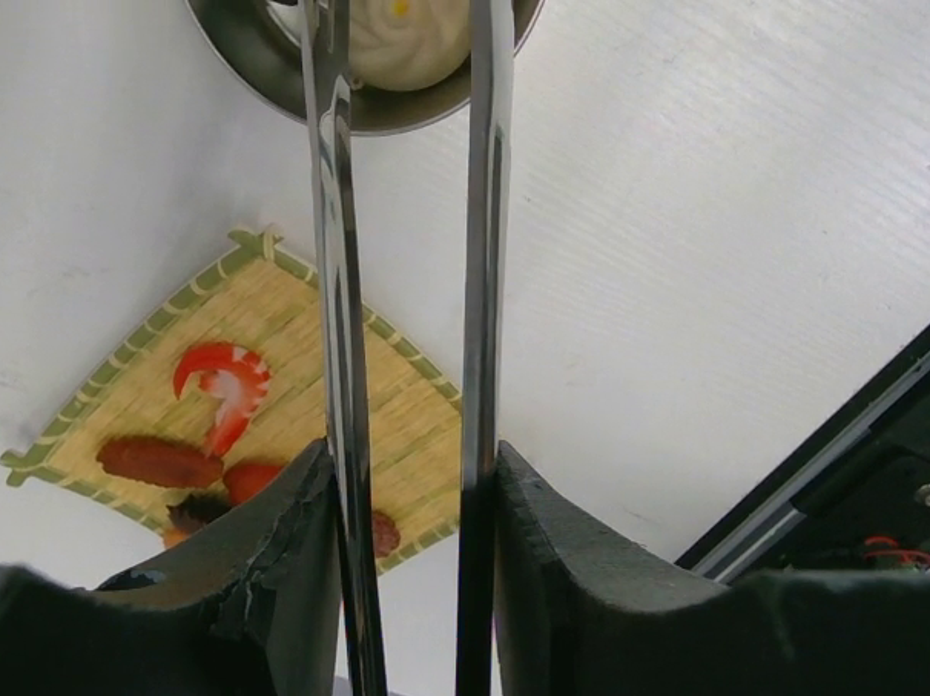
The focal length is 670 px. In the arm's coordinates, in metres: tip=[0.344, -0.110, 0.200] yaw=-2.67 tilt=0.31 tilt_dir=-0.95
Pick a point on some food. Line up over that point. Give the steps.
Food: at (155, 460)
Where the gripper would land: (441, 203)
Error right in the image ≈ -0.156 m
Error up in the image ≈ -0.141 m
Image right, in the arm's axes = (cos(yaw), sin(yaw)) = (cos(-2.67), sin(-2.67)) = (-0.891, -0.454)
Image up, in the arm's axes = (-sin(yaw), cos(yaw)) = (0.454, -0.891)
Move = error right × image right + error up × image up = -0.156 × (-0.891, -0.454) + (-0.141) × (0.454, -0.891) = (0.075, 0.196) m
Target = tip + move = (0.344, -0.110) + (0.075, 0.196) = (0.419, 0.086) m
Distance to move = √(0.075² + 0.196²) = 0.210 m
Lined up already (within 0.02 m)? 0.210 ≥ 0.02, so no
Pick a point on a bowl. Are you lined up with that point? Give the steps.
Bowl: at (246, 52)
Where the gripper would land: (441, 203)
Error right in the image ≈ -0.075 m
Error up in the image ≈ 0.064 m
Image right, in the arm's axes = (cos(yaw), sin(yaw)) = (cos(-2.67), sin(-2.67)) = (-0.891, -0.454)
Image up, in the arm's axes = (-sin(yaw), cos(yaw)) = (0.454, -0.891)
Move = error right × image right + error up × image up = -0.075 × (-0.891, -0.454) + 0.064 × (0.454, -0.891) = (0.096, -0.023) m
Target = tip + move = (0.344, -0.110) + (0.096, -0.023) = (0.440, -0.133) m
Distance to move = √(0.096² + (-0.023)²) = 0.099 m
Lined up (within 0.02 m)? 0.099 ≥ 0.02, so no
